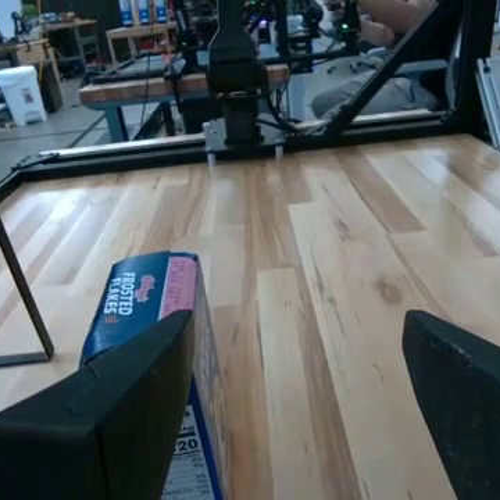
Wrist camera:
<question>How much reach is still needed along the approach axis to get level with the black frame bar near (13, 360)? (in inches) Round it. Number only.</question>
<answer>8</answer>
<question>lateral delta fingertips to the black frame bar near (13, 360)
(in inches) Round it.</question>
<answer>8 to the left</answer>
